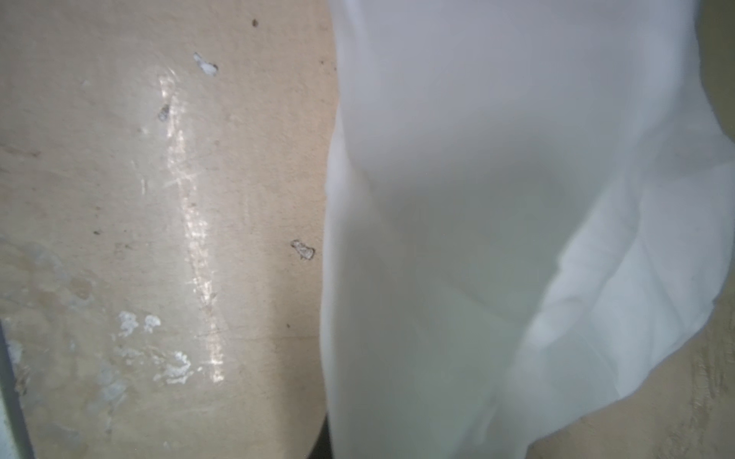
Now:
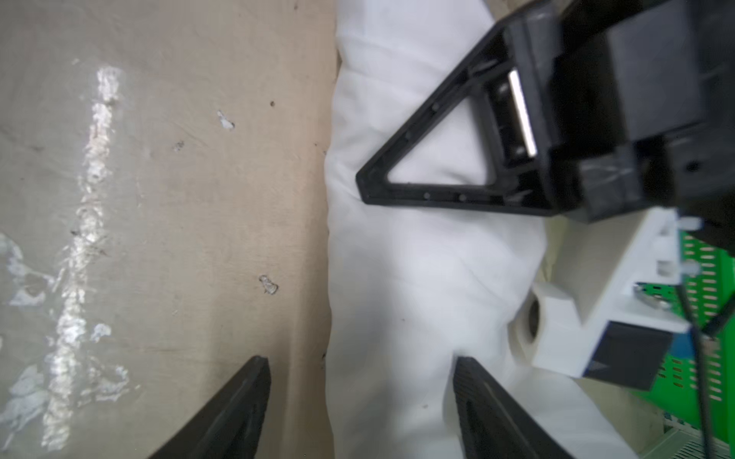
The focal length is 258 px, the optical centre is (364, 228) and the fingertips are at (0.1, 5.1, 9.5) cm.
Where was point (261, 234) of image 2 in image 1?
[281, 194]
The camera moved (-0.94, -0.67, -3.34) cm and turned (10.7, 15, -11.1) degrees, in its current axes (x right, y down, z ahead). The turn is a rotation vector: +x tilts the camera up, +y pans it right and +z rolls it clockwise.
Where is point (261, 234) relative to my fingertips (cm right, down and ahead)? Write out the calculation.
Match in image 1: (281, 194)
Lens distortion: small
Without the rotation = (281, 194) rotated by (-10.7, -15, 11.1) degrees = (204, 217)
Parallax in x = 204 - 261 = -57 px
Pixels from centre = 204 - 364 = -160 px
Depth = (focal length * move right - pixels from centre * move ahead) / parallax = (258 * (-0.94) - (-160) * (-3.34)) / (-57) = (-242.52 - 534.4) / (-57) = -776.92 / (-57) = 13.6 cm
Right of the camera = (x - centre x) * depth / focal length = (261 - 364) * 13.6 / 258 = -5.4 cm
Down from the camera = (y - centre y) * depth / focal length = (234 - 228) * 13.6 / 258 = 0.3 cm
Offset = (right, down, depth) - fingertips = (-5.4, 0.3, 13.6) - (0.1, 5.1, 9.5) = (-5.5, -4.8, 4.1) cm
Between the fingers? no
